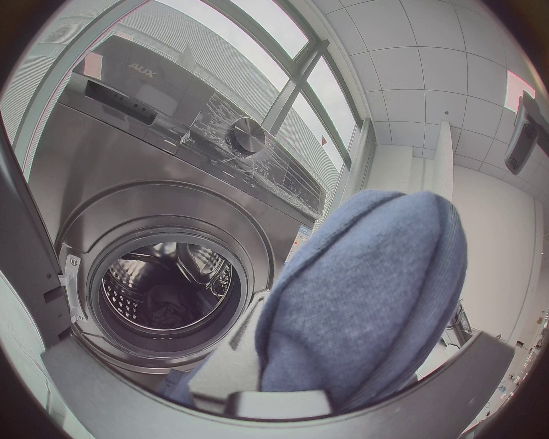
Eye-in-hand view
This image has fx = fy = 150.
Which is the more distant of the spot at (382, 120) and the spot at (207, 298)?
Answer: Looks like the spot at (382, 120).
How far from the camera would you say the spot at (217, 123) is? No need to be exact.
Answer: That's 18 cm.
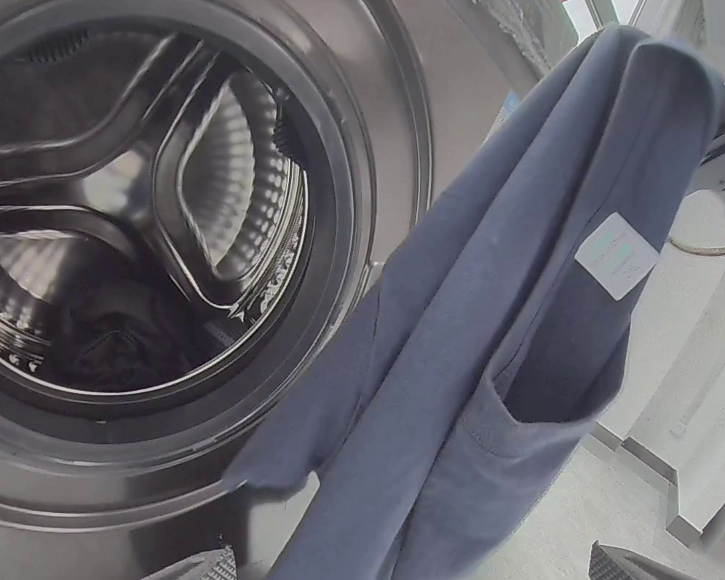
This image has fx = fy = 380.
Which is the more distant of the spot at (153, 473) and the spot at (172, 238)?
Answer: Looks like the spot at (172, 238).
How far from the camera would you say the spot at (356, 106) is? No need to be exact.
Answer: That's 26 cm.
